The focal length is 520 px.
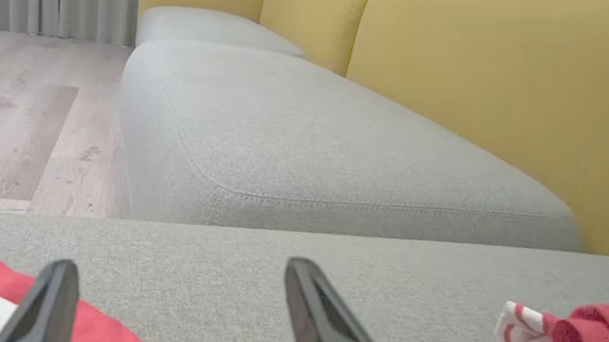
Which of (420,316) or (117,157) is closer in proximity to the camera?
(420,316)

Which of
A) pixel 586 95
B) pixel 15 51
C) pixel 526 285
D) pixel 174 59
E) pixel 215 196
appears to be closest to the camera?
pixel 526 285

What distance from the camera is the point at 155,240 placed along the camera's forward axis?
0.355 m

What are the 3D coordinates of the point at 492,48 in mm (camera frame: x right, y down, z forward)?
(343, -226, 1118)

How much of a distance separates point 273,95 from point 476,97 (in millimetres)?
422

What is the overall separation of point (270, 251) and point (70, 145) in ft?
4.413

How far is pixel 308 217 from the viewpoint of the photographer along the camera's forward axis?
616 mm

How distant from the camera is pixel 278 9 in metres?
2.477

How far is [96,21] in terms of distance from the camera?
3.323m

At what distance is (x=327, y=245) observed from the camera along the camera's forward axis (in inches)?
16.31

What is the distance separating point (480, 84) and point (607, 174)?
347 millimetres

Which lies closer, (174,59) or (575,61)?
(575,61)

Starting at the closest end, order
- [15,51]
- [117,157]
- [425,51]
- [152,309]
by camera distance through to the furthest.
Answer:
[152,309]
[425,51]
[117,157]
[15,51]

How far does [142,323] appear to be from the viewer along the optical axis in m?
0.255

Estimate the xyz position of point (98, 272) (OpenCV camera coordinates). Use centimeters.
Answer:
(-12.3, 6.0, 29.4)

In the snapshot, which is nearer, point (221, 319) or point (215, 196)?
point (221, 319)

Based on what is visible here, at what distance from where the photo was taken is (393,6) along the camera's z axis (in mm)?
1523

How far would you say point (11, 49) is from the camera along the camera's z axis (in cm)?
266.0

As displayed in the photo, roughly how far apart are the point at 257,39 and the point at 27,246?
1762mm

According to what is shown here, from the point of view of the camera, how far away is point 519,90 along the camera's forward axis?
1.031 meters

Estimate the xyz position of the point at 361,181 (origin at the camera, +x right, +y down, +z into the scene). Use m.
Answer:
(0.066, 0.015, 0.673)

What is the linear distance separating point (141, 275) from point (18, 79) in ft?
7.163

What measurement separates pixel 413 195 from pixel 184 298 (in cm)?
44.3
